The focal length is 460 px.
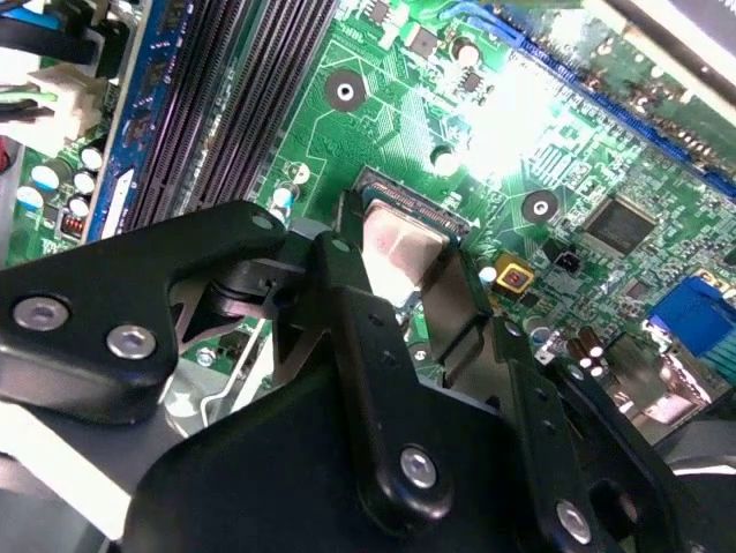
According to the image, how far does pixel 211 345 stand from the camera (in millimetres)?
184

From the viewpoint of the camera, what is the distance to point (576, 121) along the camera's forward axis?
14.0cm

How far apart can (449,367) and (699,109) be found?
83 millimetres

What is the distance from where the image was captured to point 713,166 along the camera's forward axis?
0.385ft

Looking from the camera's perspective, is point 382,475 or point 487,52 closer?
point 382,475

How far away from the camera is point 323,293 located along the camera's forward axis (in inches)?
3.80

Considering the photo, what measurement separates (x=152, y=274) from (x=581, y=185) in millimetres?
133

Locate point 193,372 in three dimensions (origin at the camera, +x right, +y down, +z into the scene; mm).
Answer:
(-78, 43, 202)

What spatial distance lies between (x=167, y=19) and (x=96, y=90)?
36 mm

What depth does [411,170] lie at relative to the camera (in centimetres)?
14.7

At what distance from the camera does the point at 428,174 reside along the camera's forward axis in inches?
5.84

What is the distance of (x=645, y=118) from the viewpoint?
12.1 cm

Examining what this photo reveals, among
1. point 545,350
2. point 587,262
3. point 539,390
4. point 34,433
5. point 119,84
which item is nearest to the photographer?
point 34,433

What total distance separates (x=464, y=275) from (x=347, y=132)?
0.187ft

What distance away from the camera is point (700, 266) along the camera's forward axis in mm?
167

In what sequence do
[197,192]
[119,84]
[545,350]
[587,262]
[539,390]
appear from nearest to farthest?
[539,390]
[119,84]
[197,192]
[587,262]
[545,350]

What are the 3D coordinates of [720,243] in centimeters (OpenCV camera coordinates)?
(12.7, -1.2, 16.2)

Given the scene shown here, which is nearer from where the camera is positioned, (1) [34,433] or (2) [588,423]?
(1) [34,433]

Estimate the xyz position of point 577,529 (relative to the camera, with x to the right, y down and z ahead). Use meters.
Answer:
(0.032, 0.039, 0.069)

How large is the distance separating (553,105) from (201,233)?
10.9 cm

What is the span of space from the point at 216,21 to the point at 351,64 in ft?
0.124

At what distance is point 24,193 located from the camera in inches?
5.54

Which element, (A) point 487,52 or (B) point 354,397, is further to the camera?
(A) point 487,52
